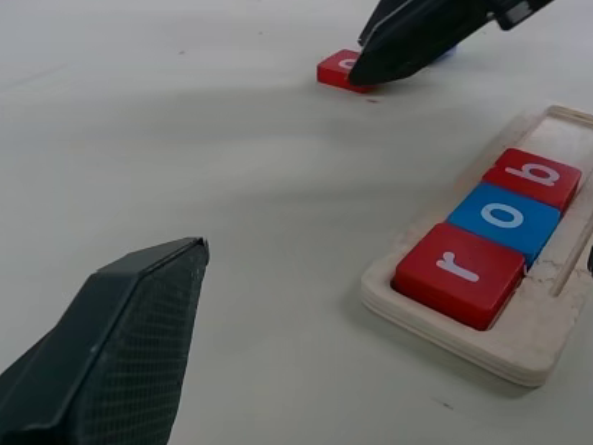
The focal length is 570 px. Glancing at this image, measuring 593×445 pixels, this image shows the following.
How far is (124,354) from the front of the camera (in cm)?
7.0

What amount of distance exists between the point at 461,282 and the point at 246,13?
1.015 ft

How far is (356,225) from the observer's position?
0.690 ft

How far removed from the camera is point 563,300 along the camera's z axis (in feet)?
0.56

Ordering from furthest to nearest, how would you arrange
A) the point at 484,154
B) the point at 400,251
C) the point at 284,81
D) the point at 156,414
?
the point at 284,81, the point at 484,154, the point at 400,251, the point at 156,414

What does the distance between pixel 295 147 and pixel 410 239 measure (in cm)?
8.4

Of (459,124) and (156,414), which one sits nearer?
(156,414)

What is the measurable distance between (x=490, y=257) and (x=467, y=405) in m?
0.05

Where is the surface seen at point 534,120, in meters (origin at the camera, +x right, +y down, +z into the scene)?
(0.120, -0.052, 0.272)

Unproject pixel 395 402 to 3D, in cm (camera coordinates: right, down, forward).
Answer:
(2.6, 4.8, 14.8)

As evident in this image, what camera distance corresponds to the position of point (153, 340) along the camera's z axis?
0.08m

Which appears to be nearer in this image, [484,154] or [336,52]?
[484,154]

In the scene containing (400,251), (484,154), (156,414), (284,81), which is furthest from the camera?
(284,81)

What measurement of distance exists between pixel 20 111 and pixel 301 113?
13.6 cm

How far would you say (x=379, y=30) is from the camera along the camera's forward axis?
26.9cm

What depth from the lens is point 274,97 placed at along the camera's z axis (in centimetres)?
30.0

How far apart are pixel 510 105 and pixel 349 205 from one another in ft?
0.43

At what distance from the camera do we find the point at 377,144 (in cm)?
25.8

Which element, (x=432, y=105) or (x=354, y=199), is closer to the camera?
(x=354, y=199)

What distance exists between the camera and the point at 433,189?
0.23 m

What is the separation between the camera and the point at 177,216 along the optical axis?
0.22 metres

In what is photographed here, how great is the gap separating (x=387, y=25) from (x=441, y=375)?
0.18m

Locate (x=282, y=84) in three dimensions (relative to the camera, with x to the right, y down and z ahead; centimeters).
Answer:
(-0.7, -7.6, 31.3)
